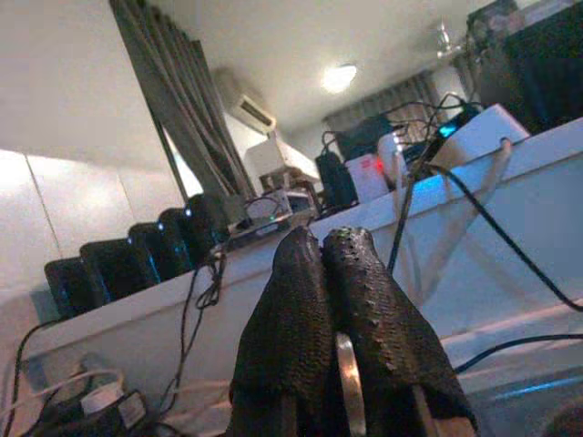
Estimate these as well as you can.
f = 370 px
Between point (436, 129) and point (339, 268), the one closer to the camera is point (339, 268).
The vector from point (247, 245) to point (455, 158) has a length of twenty-six centimetres.
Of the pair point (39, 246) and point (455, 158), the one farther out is point (39, 246).
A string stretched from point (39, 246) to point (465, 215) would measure seventy-five centimetres.
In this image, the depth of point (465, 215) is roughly forty-three centimetres.
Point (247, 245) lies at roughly forty-five centimetres from the camera.
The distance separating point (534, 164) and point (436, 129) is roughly eleven centimetres.
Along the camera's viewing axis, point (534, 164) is forty-one centimetres out.
